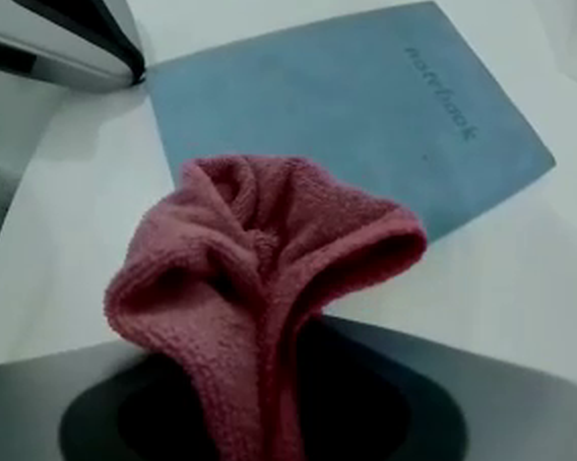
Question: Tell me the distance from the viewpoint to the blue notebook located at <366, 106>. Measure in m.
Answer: 0.159

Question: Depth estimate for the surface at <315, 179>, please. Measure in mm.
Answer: 122

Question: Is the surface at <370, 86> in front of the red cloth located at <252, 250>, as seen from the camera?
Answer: no

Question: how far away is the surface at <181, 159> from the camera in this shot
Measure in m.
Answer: 0.143

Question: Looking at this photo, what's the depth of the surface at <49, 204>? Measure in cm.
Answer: 13.4

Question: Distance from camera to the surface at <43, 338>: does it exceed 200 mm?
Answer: no

